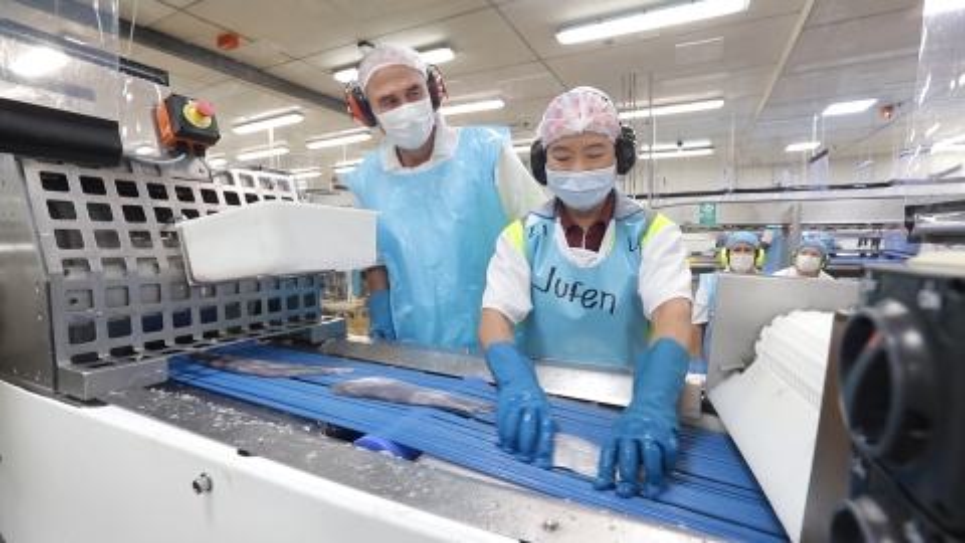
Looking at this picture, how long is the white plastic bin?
33.9 cm

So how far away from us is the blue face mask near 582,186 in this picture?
125.6 cm

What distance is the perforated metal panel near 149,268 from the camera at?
101.8 cm

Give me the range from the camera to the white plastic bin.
89.0 cm

